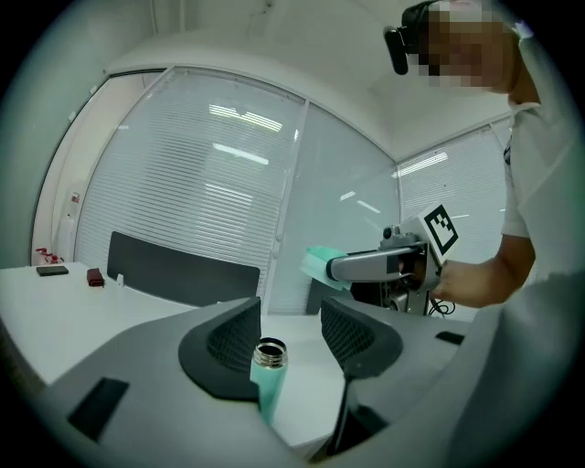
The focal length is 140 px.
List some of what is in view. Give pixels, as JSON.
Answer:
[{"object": "tall teal bottle", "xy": [266, 388]}]

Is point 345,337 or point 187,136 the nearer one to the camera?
point 345,337

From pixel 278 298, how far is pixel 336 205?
715 mm

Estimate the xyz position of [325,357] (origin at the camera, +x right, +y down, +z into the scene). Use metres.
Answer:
(0.121, 0.451, 0.385)

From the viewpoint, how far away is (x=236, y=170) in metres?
0.70

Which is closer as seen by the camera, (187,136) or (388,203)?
(187,136)

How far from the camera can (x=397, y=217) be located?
4.119 feet

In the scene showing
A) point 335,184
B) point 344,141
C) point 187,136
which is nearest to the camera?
point 187,136

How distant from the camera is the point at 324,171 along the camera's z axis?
0.92 metres

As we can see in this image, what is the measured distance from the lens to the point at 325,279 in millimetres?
146

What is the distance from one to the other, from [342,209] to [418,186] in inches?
43.97

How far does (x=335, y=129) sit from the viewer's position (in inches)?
40.49

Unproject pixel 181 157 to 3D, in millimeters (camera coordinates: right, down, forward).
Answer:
(-603, -407, 580)

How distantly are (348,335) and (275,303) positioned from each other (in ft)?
2.45

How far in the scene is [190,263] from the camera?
0.54 m

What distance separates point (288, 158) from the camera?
2.717ft

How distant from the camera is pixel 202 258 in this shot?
0.57 m

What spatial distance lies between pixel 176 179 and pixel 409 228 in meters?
0.91
